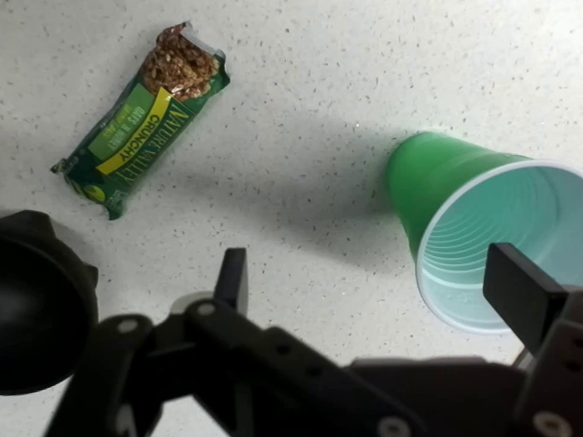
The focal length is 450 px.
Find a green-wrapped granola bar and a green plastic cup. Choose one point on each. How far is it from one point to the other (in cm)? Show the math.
Green-wrapped granola bar: pixel (180, 76), depth ≈ 25.8 cm
Green plastic cup: pixel (539, 201), depth ≈ 25.5 cm
Difference in the image plane ≈ 21.9 cm
Depth difference = 25.8 − 25.5 = 0.3 cm
Total distance = √(difference in the image plane² + depth difference²) = √(21.9² + 0.3²) = 21.9 cm
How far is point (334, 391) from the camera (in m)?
0.080
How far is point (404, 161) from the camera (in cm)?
28.4
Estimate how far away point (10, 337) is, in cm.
30.7
